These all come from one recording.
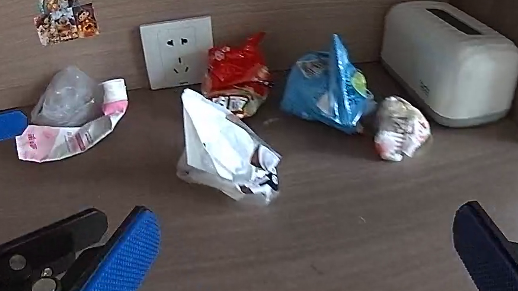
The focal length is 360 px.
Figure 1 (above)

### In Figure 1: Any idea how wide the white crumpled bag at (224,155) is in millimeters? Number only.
73

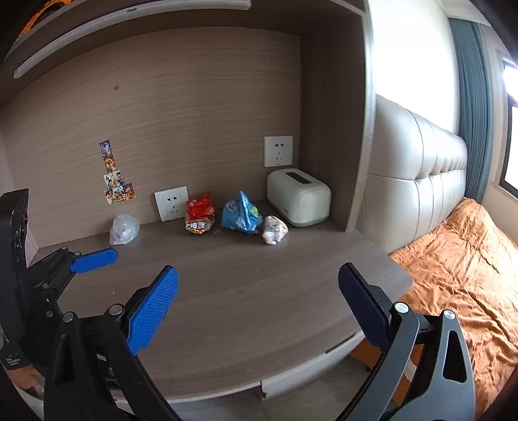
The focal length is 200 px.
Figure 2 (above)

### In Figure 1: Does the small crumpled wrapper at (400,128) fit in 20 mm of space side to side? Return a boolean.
False

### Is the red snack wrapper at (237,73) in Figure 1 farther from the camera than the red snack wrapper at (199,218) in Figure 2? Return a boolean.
False

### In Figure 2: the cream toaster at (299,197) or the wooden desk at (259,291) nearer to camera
wooden desk

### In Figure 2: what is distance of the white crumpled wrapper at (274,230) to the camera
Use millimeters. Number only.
397

